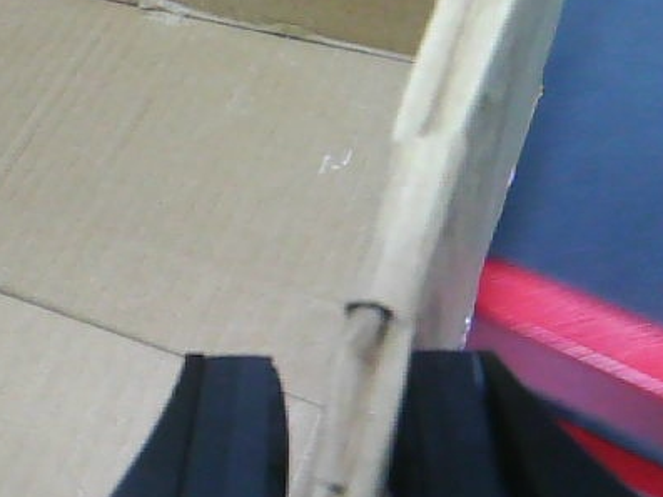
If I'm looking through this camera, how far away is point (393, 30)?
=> 32.6 centimeters
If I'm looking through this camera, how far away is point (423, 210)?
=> 9.5 centimeters
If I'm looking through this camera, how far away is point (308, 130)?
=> 32.7 centimeters
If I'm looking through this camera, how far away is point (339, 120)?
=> 32.8 centimeters
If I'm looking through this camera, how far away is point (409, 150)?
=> 9.5 centimeters
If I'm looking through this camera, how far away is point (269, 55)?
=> 34.5 centimeters
